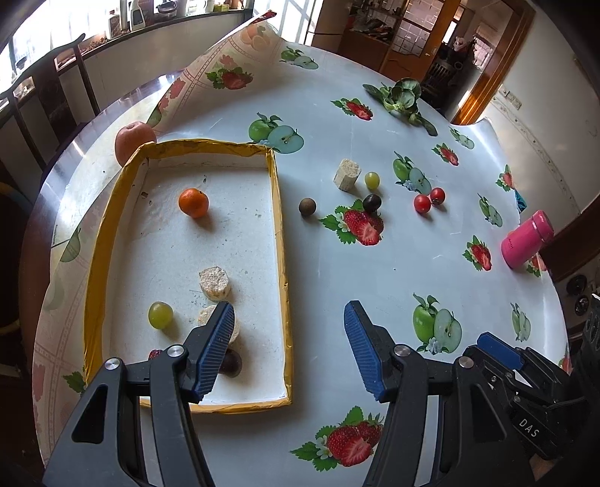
Prompt: What distance separates pixel (122,403) from the camera? Give it in centimetres.
Response: 4.6 cm

Prompt: Which one's further back, pixel (258,190) or pixel (331,156)?
Response: Pixel (331,156)

Prompt: Checking: how far is pixel (355,79) from my camera right now? Give it in centimetres.
Response: 43.0 cm

Prompt: Please tell me whether pixel (232,385) or pixel (469,212) is farther from the camera.
Response: Pixel (469,212)

Prompt: Between pixel (232,385) and pixel (258,190), how far is it? Give it in centimetres.
Response: 22.8 cm

Prompt: What's the as-the-crow-flies distance from pixel (355,79) to pixel (331,156)? Give it in centimetres.
Response: 28.5 cm

Prompt: distance from camera to pixel (335,274)? Give it in centimetres.
Response: 25.6 cm

